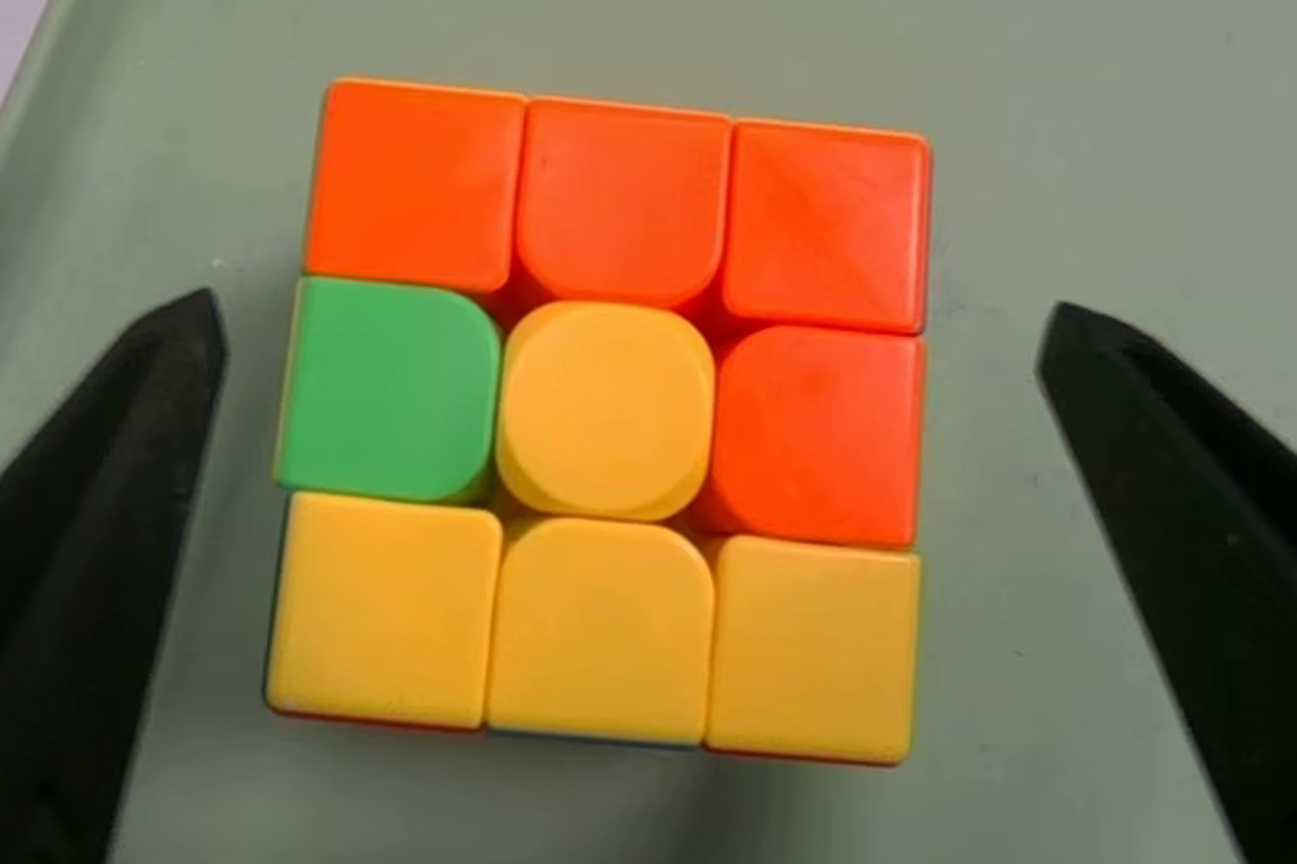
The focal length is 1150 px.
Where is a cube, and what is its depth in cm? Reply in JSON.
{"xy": [603, 423], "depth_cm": 9.8}
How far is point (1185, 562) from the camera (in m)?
0.097
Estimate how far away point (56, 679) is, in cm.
7.8
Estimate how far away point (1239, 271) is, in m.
0.163
